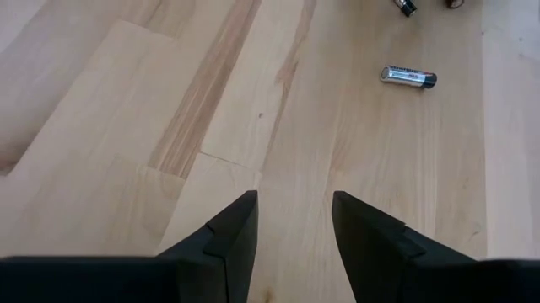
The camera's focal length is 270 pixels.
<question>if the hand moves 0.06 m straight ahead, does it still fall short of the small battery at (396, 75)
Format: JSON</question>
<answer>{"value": true}</answer>
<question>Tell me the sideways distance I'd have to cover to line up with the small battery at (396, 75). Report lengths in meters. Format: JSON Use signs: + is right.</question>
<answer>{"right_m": 0.101}</answer>
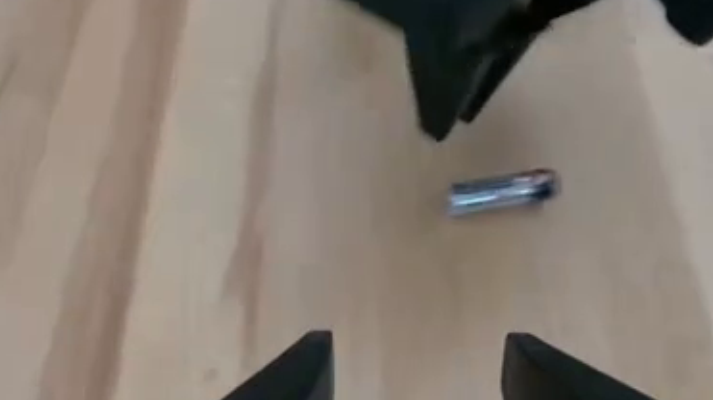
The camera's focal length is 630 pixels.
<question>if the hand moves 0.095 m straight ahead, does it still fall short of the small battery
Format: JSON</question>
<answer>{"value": true}</answer>
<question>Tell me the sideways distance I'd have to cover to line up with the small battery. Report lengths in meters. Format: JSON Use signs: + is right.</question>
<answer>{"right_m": 0.061}</answer>
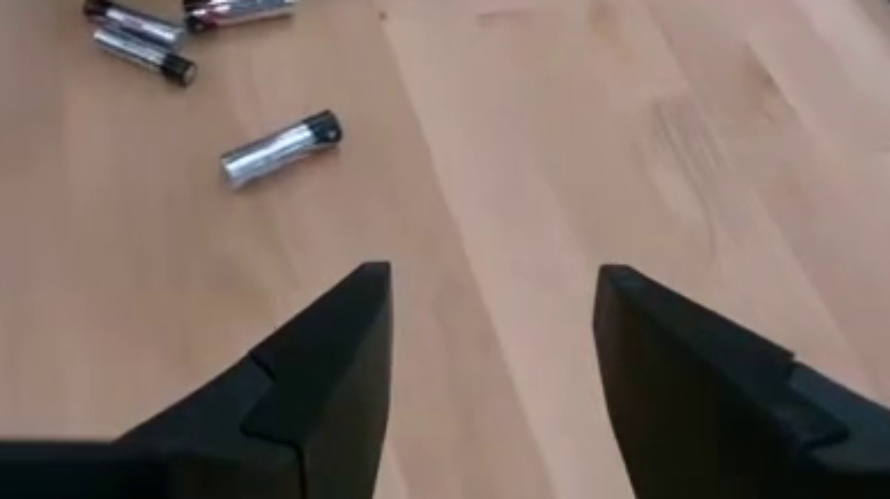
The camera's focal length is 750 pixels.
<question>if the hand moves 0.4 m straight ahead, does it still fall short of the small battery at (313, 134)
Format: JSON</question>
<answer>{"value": false}</answer>
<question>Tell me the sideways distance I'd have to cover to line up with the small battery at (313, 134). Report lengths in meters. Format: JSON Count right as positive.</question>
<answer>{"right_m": -0.057}</answer>
